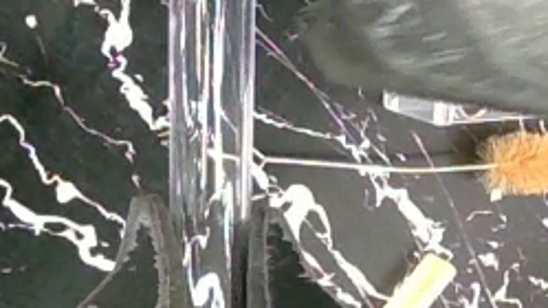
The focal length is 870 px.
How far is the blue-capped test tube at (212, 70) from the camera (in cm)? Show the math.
Real size ≈ 1.2 cm
Endpoints: (170, 70), (251, 70)
Size in pixels = 251 − 170 = 81 px
Distance from the camera = focal length × real size / size in pixels = 870 × 1.2 / 81 = 12.9 cm
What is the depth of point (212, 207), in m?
0.125
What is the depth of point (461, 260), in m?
0.378
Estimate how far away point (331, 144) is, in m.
0.337
